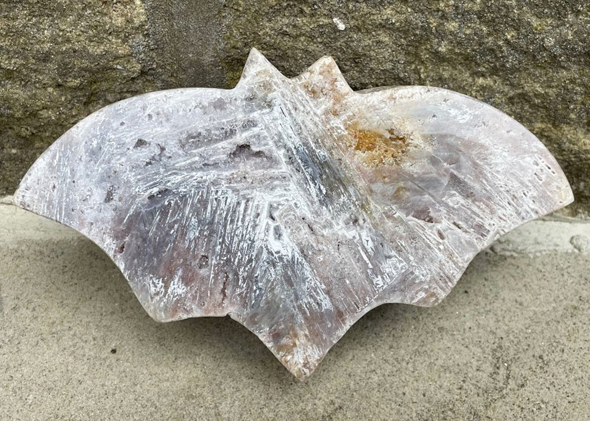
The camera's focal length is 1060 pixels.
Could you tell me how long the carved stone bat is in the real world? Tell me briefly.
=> At full length, the carved stone bat measures close to 5.1 in.
